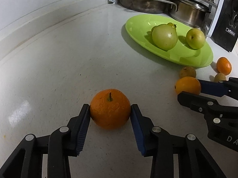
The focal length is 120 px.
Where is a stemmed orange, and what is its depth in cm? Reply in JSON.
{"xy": [110, 108], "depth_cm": 10.0}
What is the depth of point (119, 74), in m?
0.175
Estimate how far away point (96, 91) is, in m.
0.156
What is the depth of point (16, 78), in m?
0.165
